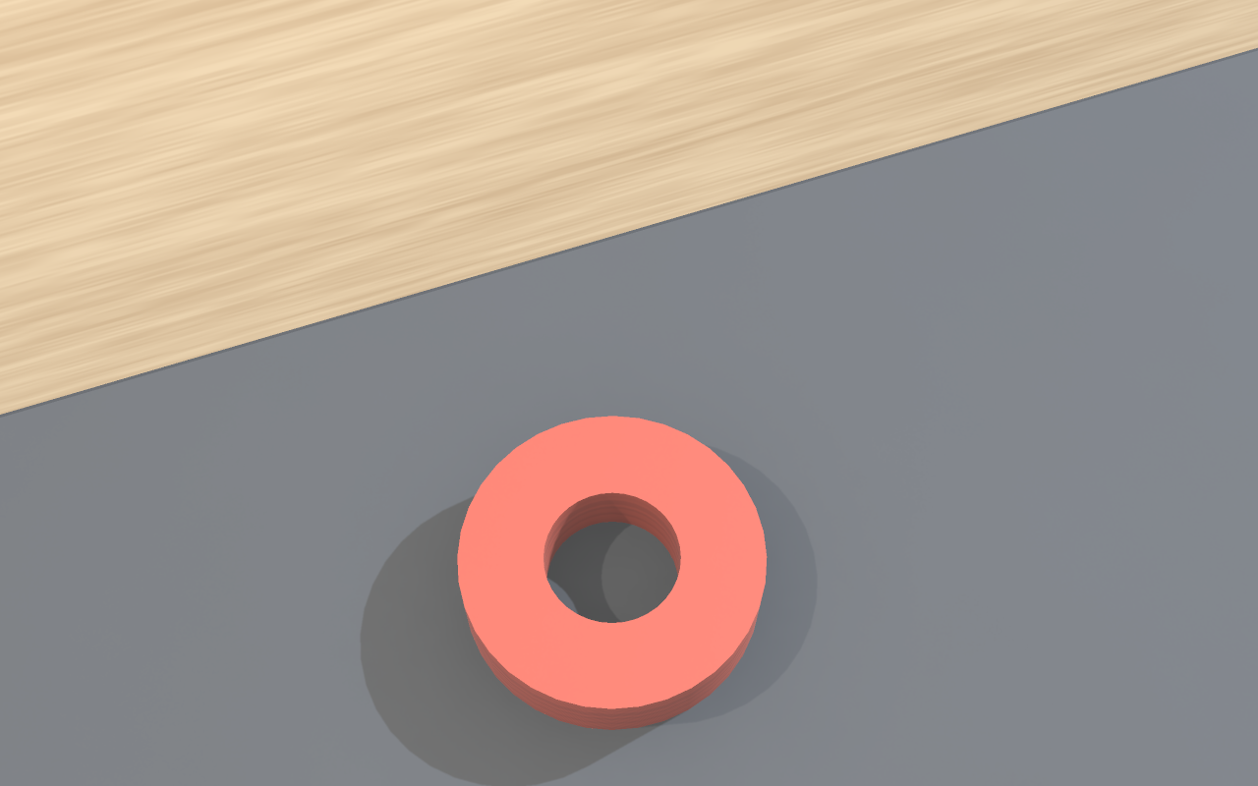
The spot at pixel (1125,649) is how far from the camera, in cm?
Looks like 41.1 cm.
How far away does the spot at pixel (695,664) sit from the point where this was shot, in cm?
Around 38.9 cm.
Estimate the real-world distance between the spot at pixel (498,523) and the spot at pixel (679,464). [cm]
It's about 4.5 cm.
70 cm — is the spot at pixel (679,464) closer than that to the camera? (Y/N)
Y
